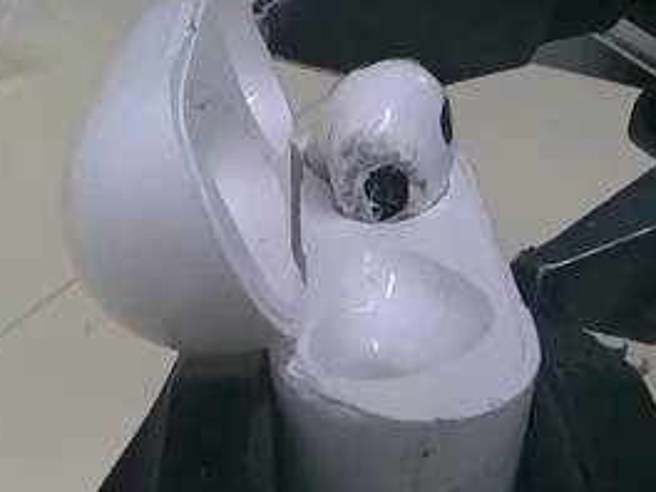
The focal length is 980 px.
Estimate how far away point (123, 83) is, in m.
0.074
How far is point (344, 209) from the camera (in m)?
0.082
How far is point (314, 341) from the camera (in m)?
0.073
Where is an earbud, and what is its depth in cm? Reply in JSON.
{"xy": [386, 140], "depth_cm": 8.0}
